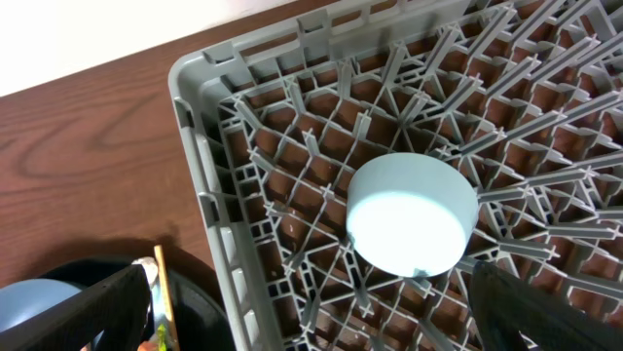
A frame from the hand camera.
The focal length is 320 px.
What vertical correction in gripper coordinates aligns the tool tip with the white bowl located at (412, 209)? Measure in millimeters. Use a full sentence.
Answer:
In the tool frame, the vertical correction needed to align with the white bowl located at (412, 209) is 56 millimeters down.
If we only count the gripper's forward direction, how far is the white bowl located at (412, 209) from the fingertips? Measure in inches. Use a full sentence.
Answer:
The remaining forward travel before the fingers are even with the white bowl located at (412, 209) is 5.6 inches.
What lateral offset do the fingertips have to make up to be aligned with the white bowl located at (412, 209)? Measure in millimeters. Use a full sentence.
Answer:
The side offset from the fingertips to the white bowl located at (412, 209) works out to 80 millimeters right.
